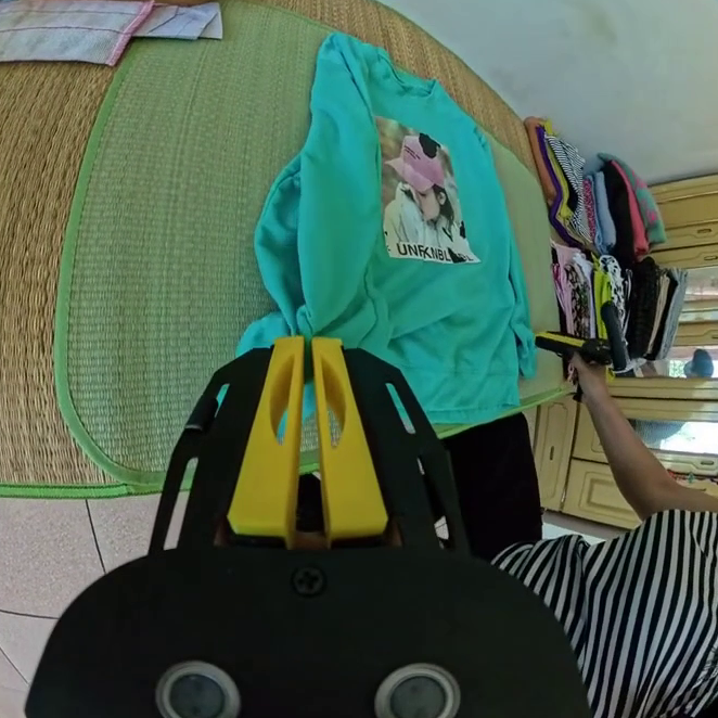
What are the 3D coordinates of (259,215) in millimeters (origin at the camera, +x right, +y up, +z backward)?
(-120, 181, -342)

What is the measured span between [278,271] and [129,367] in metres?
0.20

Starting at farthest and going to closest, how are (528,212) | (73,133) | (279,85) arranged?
1. (528,212)
2. (279,85)
3. (73,133)

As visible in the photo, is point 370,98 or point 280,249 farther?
point 370,98

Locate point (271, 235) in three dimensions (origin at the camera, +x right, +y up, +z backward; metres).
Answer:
(-0.103, 0.151, -0.344)

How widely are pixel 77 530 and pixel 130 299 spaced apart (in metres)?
0.92

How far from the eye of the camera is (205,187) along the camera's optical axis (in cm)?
29.7

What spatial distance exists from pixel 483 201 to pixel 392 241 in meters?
0.36

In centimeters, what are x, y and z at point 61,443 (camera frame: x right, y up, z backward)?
(-29.8, -9.0, -20.6)

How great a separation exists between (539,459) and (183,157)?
252.5 cm

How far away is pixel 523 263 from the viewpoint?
793 millimetres

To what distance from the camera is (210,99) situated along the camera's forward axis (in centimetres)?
28.4

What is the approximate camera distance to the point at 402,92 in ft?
1.62

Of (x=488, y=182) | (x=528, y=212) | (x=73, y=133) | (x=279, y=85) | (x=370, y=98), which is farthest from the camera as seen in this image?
(x=528, y=212)

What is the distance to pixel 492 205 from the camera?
673mm

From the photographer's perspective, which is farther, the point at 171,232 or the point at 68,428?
the point at 171,232

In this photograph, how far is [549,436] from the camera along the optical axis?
1965 mm

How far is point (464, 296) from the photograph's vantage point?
579 mm

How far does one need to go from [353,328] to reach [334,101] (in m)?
0.37

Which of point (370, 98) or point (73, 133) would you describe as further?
point (370, 98)

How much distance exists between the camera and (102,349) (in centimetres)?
23.3

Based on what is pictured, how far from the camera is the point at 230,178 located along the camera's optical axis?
0.32 meters

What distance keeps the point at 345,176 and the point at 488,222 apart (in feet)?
1.40
